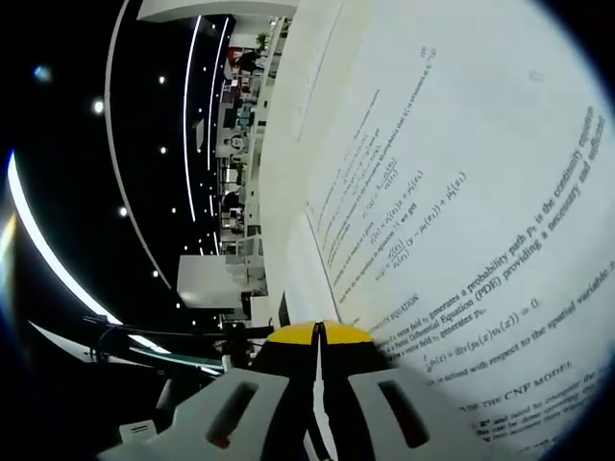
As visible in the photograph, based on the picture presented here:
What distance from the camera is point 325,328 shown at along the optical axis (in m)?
0.103

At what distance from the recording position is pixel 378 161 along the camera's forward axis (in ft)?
0.319

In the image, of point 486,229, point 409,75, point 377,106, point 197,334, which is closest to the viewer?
point 486,229

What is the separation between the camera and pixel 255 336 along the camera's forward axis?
50.2 centimetres

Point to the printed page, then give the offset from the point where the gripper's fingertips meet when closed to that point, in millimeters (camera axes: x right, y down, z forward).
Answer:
[462,192], offset (46, -76, -71)

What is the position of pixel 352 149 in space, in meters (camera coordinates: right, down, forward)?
(0.024, -0.057, 0.124)

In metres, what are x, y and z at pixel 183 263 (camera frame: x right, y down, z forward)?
(-3.120, 0.669, 4.014)

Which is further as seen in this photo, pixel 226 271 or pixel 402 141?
pixel 226 271

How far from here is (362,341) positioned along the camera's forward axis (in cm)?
9.0

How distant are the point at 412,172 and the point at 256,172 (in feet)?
8.492

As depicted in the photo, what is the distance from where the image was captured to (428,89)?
6.3 cm

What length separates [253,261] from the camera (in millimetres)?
3321

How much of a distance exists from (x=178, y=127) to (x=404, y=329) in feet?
17.153

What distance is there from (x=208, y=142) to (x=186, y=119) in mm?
1371

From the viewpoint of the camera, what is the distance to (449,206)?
61 millimetres

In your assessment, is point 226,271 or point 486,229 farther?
point 226,271

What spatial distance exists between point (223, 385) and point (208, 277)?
15.107ft

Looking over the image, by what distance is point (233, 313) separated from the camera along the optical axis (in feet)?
15.043
